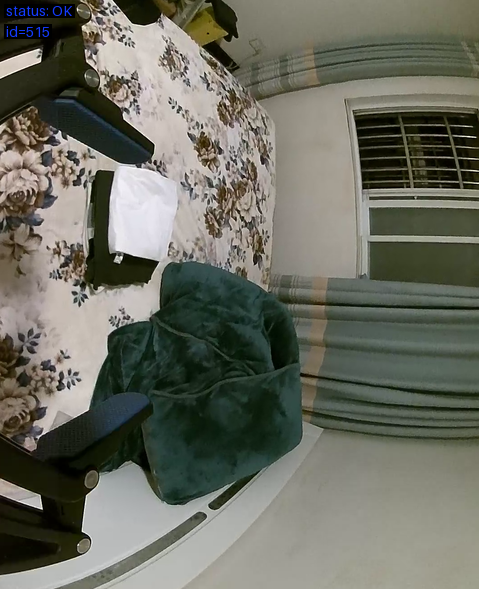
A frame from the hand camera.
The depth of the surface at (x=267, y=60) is 1.68 meters.
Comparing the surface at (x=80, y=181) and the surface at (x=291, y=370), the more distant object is the surface at (x=291, y=370).
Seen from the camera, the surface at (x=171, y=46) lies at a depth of 0.76 meters.
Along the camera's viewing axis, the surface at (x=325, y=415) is 1.47 meters out.
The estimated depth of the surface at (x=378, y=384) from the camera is 1.31 meters.
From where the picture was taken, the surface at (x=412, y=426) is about 1.20 meters away.
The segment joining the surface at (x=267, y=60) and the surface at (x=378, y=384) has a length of 2.52 meters.
